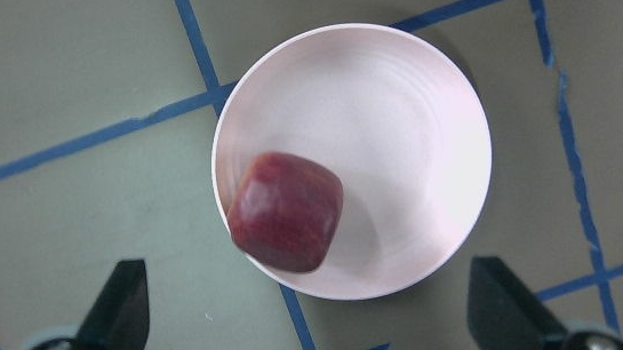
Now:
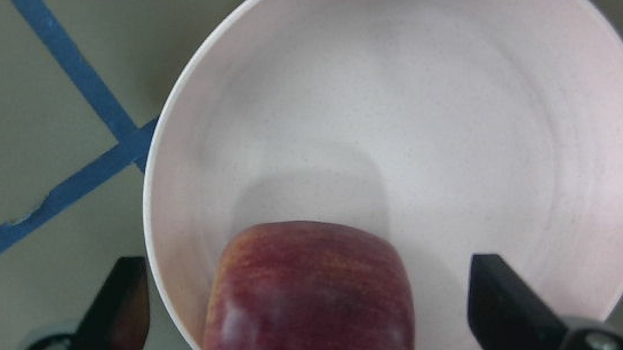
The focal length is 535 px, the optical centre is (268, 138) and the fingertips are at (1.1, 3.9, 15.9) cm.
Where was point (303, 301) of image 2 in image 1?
[289, 185]
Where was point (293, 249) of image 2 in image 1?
[289, 162]
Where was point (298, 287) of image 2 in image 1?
[289, 178]
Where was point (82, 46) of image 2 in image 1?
[204, 34]
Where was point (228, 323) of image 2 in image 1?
[250, 188]
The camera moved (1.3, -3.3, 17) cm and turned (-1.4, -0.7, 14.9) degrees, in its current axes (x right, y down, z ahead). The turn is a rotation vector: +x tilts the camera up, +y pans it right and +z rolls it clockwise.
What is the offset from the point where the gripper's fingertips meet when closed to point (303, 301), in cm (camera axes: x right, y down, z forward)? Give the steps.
In image 1: (289, 185)
Lens distortion: small
Without the rotation = (289, 185) rotated by (1.4, 0.7, -14.9) degrees = (305, 164)
Disparity in y = 164 - 301 = -137 px
Pixels from centre = 164 - 138 = 26 px
Depth = (focal length * move down - pixels from centre * move ahead) / disparity = (535 * (-3.3) - 26 * 17) / (-137) = (-1765.5 - 442) / (-137) = -2207.5 / (-137) = 16.1 cm
Right of the camera = (x - centre x) * depth / focal length = (303 - 268) * 16.1 / 535 = 1.1 cm
Down from the camera = (y - centre y) * depth / focal length = (301 - 138) * 16.1 / 535 = 4.9 cm
From the fingertips = (right, down, depth) - fingertips = (1.1, 4.9, 16.1) - (1.1, 3.9, 15.9) = (0.0, 1.0, 0.2) cm
Is that point where the fingertips would close? maybe
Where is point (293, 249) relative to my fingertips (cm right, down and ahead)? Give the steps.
In image 1: (289, 162)
Lens distortion: small
Without the rotation = (289, 162) rotated by (1.4, 0.7, -14.9) degrees = (299, 142)
Disparity in y = 142 - 249 = -107 px
Pixels from centre = 142 - 138 = 4 px
Depth = (focal length * move down - pixels from centre * move ahead) / disparity = (535 * (-3.3) - 4 * 17) / (-107) = (-1765.5 - 68) / (-107) = -1833.5 / (-107) = 17.1 cm
Right of the camera = (x - centre x) * depth / focal length = (293 - 268) * 17.1 / 535 = 0.8 cm
Down from the camera = (y - centre y) * depth / focal length = (249 - 138) * 17.1 / 535 = 3.5 cm
From the fingertips = (right, down, depth) - fingertips = (0.8, 3.5, 17.1) - (1.1, 3.9, 15.9) = (-0.3, -0.4, 1.2) cm
Is that point where the fingertips would close? maybe
